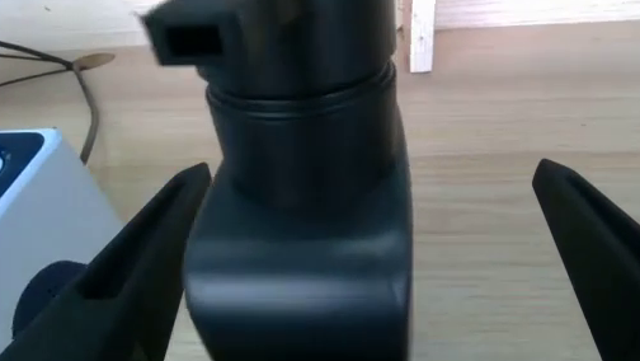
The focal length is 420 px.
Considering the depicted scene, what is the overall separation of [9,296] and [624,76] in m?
0.380

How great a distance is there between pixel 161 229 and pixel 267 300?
0.047 metres

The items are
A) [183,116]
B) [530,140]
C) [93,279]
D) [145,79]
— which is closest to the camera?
[93,279]

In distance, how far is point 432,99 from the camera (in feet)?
1.009

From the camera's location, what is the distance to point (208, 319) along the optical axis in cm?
6.1

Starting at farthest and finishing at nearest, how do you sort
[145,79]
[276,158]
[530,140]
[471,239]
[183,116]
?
1. [145,79]
2. [183,116]
3. [530,140]
4. [471,239]
5. [276,158]

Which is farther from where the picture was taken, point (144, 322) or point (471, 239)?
point (471, 239)

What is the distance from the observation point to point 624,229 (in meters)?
0.087

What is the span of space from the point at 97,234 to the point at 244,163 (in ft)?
0.523

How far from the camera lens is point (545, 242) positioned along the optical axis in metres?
0.191

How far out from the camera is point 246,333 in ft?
0.200

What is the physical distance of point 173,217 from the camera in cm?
10.1

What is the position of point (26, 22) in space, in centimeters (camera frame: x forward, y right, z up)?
(48.2, -32.0, 17.2)

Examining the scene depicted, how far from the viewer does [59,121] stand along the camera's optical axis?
14.20 inches

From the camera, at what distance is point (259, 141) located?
2.40 inches

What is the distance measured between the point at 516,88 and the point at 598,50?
9.5 centimetres

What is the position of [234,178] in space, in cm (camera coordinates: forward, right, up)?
(6.9, -1.4, 0.0)

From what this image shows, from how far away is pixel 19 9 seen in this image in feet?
1.555

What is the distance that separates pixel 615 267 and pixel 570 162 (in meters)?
0.177

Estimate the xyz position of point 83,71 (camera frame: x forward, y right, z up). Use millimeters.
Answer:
(444, -240, 110)

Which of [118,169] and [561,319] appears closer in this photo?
[561,319]

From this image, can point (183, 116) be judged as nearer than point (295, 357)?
No

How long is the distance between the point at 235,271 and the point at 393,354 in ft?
0.085
